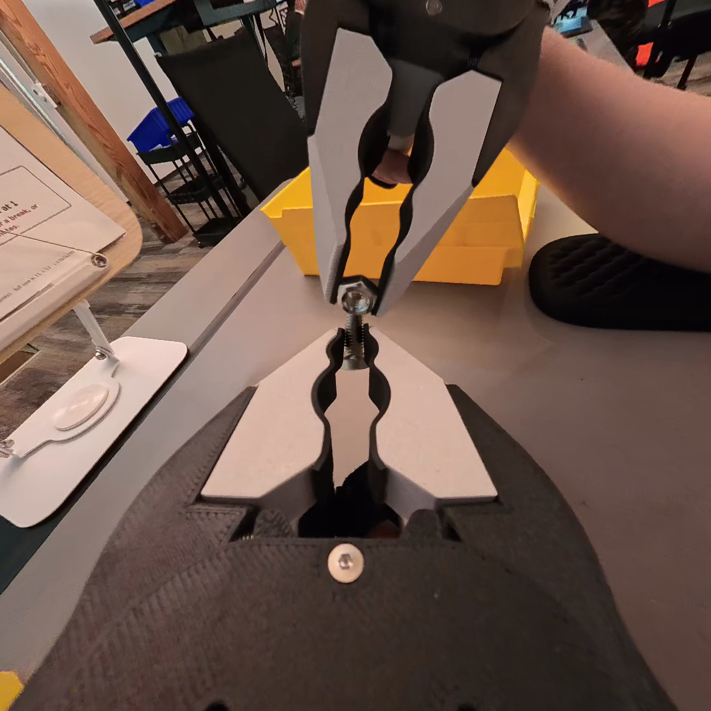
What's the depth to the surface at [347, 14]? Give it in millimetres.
113 millimetres or so.
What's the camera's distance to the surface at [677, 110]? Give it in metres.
0.186 metres from the camera.
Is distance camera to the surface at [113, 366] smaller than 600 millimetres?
Yes
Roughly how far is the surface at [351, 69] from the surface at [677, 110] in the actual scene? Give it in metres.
Roughly 0.218 metres in a straight line.
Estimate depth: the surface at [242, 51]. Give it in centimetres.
The camera is 87.8 centimetres from the surface at [242, 51].
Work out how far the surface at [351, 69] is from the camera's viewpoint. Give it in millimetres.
Around 115 millimetres.
